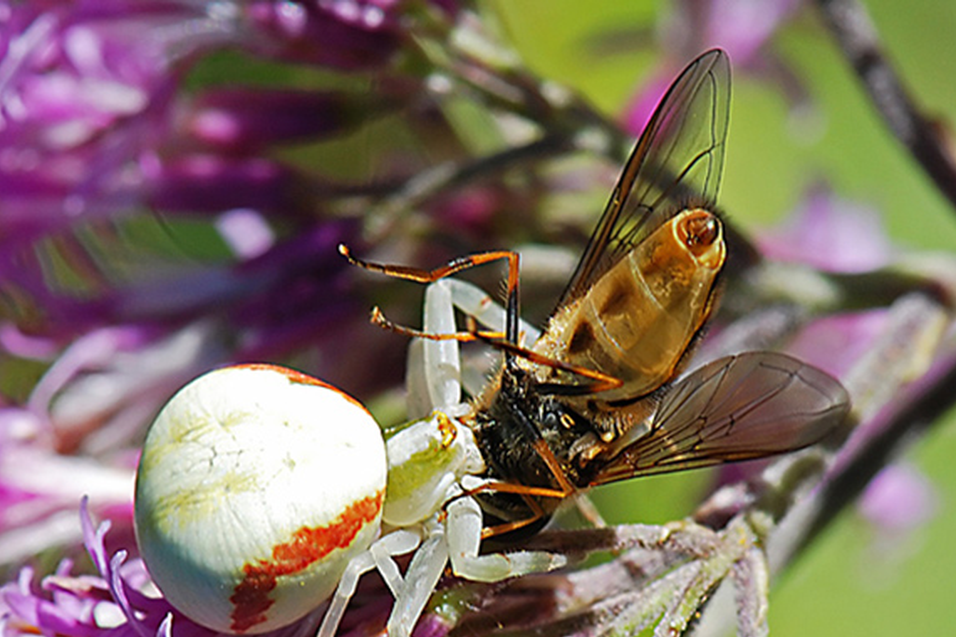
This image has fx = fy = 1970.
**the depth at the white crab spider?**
5.9 cm

